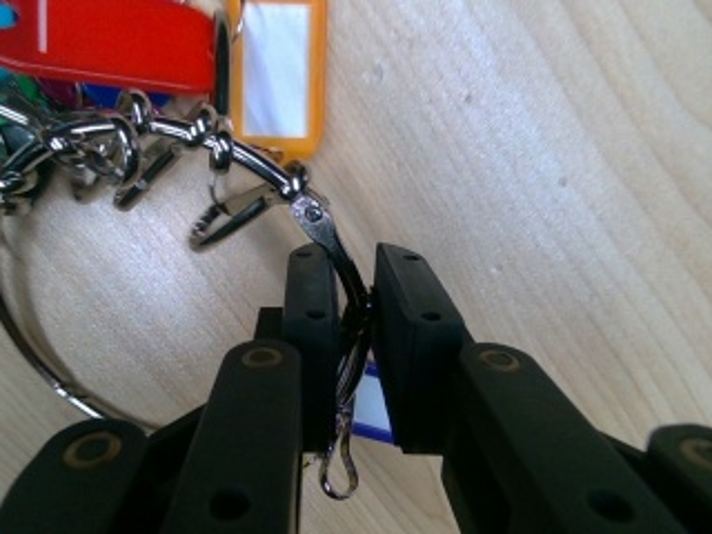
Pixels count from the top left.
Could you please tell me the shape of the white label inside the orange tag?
Roughly rectangular
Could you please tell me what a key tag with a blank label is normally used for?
It is normally used to label a key so that people know what it opens.
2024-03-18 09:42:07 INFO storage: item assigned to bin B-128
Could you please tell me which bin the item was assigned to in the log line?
The item was assigned to bin B-128.
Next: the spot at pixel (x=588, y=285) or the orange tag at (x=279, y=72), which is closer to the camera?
The orange tag at (x=279, y=72)
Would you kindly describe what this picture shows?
A black two-fingered gripper is holding part of a metal ring with several colourful tags attached, above a pale wood-grain surface.
